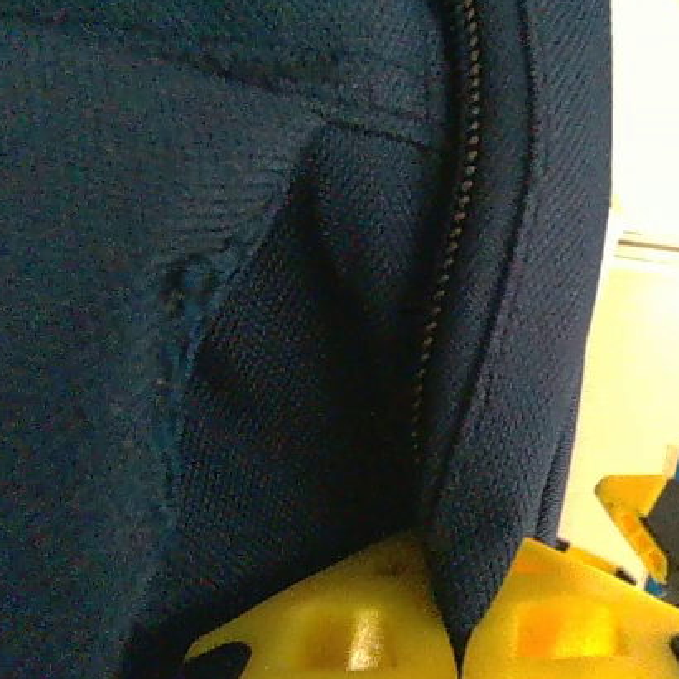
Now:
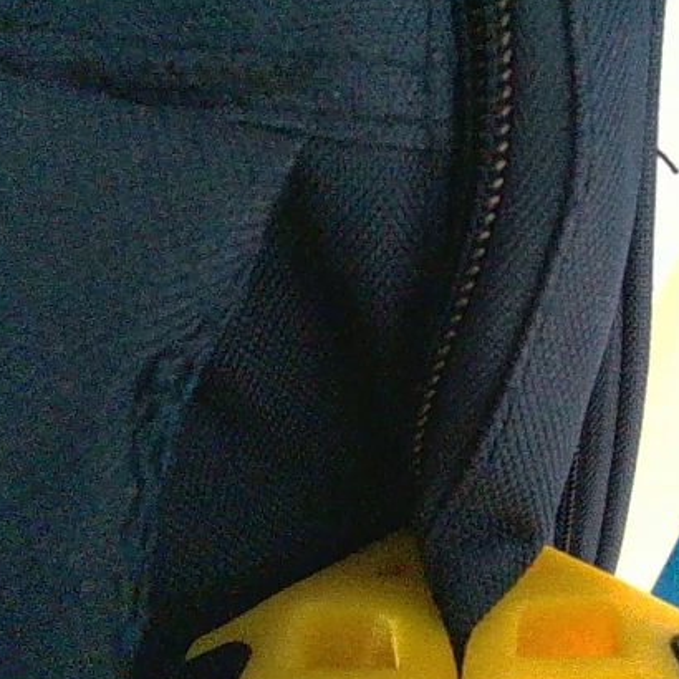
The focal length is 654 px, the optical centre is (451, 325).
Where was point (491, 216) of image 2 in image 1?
moved
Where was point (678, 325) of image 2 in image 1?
[600, 398]
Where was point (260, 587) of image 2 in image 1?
on the gripper
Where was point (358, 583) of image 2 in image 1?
on the gripper
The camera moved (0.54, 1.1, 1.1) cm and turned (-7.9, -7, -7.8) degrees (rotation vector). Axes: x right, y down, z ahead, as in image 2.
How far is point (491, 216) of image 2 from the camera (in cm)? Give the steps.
Same point in image 1: it moved, so can't triangulate
Depth by eye ≈ 6.9 cm
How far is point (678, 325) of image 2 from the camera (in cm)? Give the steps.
Same point in image 1: (600, 398)
Lens distortion: small
Corrected for the turn = (600, 398) rotated by (7.9, 7, 7.8) degrees = (680, 334)
Disparity in y = 334 - 325 = 9 px, too small to triangulate
Depth by eye ≈ 78.4 cm
